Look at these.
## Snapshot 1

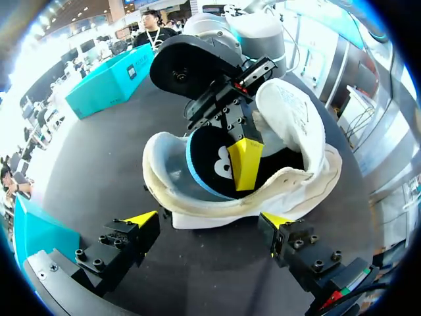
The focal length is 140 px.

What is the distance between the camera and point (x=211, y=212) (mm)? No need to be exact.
About 111 mm
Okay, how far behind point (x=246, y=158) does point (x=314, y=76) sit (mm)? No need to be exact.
About 1839 mm
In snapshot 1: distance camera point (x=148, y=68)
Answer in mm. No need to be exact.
About 488 mm
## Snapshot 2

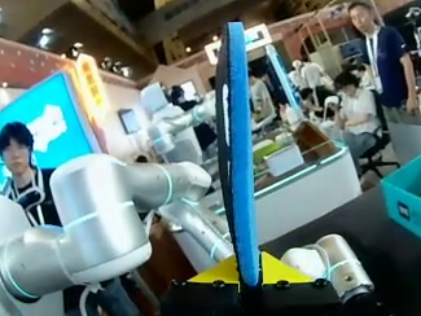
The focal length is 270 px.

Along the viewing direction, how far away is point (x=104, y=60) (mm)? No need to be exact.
About 5798 mm
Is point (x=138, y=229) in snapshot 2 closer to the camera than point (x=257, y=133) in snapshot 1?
No
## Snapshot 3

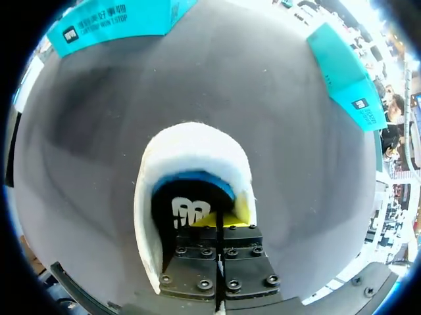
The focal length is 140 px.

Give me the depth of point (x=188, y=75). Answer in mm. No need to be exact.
About 167 mm
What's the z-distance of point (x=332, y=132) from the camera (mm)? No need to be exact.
About 242 mm
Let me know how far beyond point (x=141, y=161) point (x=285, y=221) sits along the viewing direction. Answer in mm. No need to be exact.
About 44 mm
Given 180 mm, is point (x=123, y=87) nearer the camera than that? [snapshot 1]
No
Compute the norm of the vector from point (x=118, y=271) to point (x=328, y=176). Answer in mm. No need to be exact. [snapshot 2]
About 1340 mm
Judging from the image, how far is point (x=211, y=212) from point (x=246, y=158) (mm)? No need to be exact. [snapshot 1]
About 53 mm
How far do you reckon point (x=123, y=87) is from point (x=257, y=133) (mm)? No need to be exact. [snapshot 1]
About 445 mm
